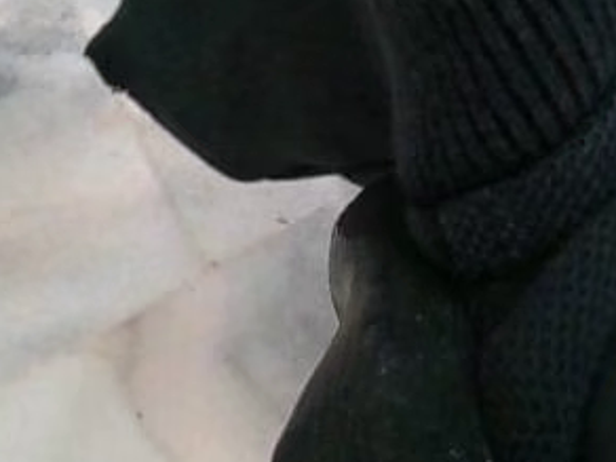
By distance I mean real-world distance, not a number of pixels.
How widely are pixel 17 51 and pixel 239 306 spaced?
1.147 ft

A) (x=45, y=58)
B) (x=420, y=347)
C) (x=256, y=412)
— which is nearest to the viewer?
(x=420, y=347)

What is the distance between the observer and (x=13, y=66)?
0.896 m

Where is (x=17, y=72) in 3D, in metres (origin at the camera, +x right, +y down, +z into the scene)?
(-0.287, -0.159, 0.894)

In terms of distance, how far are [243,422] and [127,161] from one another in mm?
276

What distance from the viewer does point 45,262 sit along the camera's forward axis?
0.841 metres

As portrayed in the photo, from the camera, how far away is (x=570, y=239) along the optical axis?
0.062m

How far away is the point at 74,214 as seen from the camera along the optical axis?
851 mm

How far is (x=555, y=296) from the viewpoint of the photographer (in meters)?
0.061

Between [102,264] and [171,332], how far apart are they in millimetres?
94

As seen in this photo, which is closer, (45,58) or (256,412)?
(256,412)

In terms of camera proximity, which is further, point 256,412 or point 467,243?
point 256,412

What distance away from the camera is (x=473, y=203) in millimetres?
63

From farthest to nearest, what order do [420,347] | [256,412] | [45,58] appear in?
[45,58] → [256,412] → [420,347]

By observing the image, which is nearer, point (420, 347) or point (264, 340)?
point (420, 347)

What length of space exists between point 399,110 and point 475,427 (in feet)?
0.078

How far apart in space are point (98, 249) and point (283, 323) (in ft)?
0.621

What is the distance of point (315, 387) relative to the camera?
2.74 inches

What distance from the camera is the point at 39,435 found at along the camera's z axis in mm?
803

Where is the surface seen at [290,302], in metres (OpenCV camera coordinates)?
(-0.015, 0.066, 0.812)

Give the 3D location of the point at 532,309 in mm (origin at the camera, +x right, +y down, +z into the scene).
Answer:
(16, 6, 61)

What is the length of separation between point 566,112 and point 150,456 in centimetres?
77.3

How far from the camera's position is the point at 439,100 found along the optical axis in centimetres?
6.2
